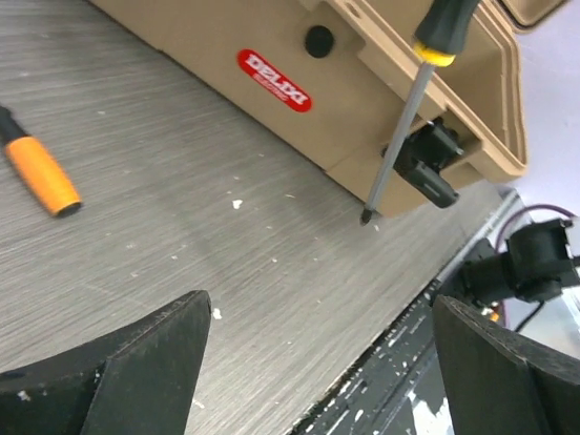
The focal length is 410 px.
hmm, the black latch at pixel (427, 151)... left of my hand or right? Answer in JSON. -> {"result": "right"}
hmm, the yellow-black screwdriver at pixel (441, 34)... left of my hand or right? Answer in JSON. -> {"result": "right"}
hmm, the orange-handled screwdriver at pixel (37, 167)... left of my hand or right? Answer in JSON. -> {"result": "left"}
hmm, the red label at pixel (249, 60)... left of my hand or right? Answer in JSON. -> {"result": "left"}
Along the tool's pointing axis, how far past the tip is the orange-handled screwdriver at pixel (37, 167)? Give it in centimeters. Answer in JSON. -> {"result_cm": 13.1}
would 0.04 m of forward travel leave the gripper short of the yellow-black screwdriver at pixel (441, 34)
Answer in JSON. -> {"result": true}
